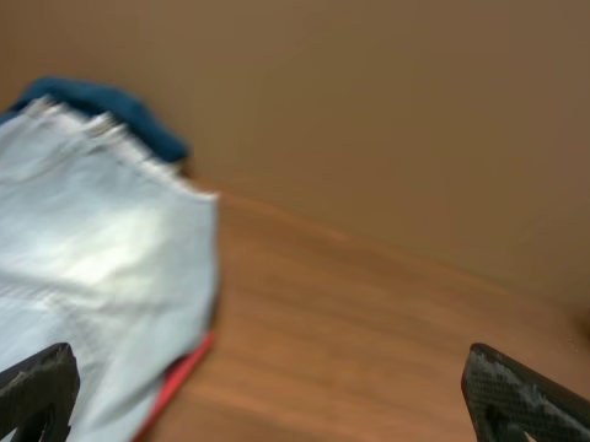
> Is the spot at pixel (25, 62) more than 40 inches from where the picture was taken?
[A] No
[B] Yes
[A]
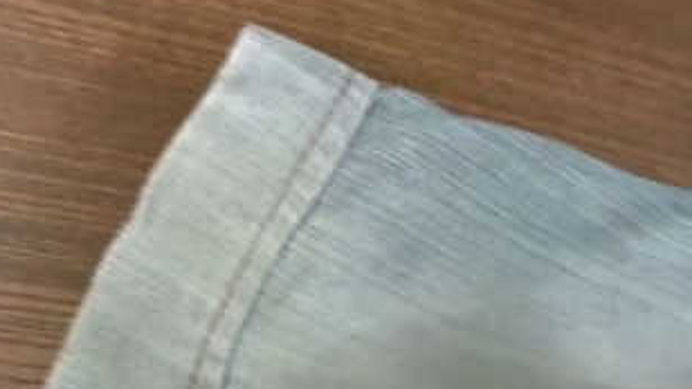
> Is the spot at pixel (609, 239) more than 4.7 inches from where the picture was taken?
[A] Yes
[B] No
[A]
